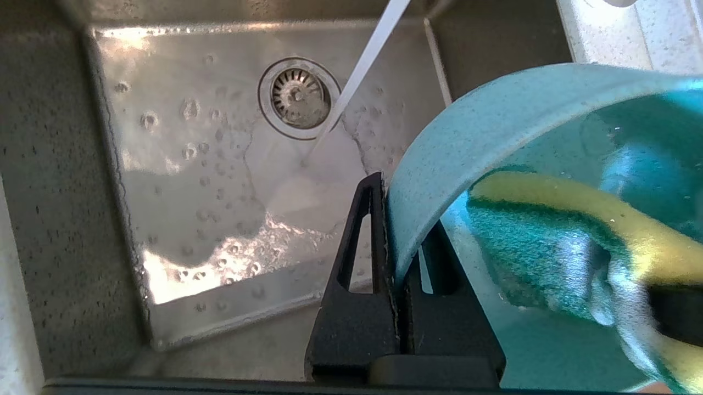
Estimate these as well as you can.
Compare pixel (27, 332) with the drain at (299, 98): which one is closer to the camera? Answer in JSON. Answer: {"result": "pixel (27, 332)"}
Find the distance between pixel (193, 116) and the camera. Use mm. Answer in JSON. Answer: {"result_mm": 446}
Determine whether pixel (98, 88) is positioned at a distance of less than 800 millimeters from the camera. Answer in JSON. Answer: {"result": true}
